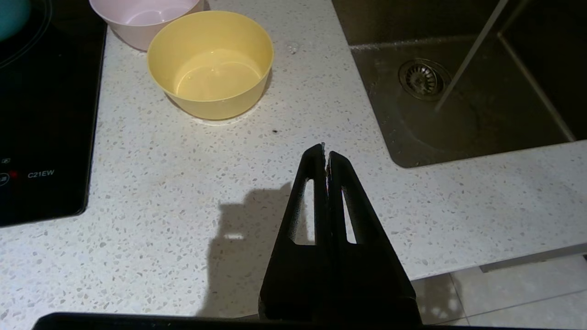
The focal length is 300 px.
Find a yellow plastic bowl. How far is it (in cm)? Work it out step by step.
Location: (210, 63)
Endpoints: (174, 21), (256, 102)
Size in pixels = sqrt((256 - 174)^2 + (102 - 21)^2) = 115 px
Physical size: about 12.1 cm
Distance from the camera = focal length * physical size / size in pixels = 300 * 12.1 / 115 = 31.6 cm
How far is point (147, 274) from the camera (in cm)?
24.3
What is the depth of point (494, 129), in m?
0.61
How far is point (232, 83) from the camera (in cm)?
33.0
